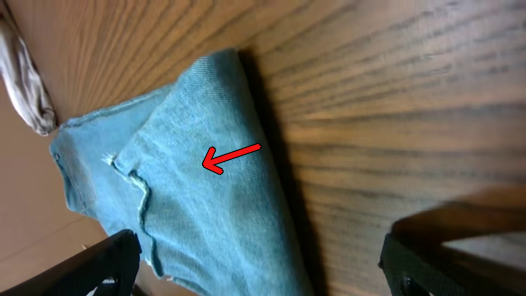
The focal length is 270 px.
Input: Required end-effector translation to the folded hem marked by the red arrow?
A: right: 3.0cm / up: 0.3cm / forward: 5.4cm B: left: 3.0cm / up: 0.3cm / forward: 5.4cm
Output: B
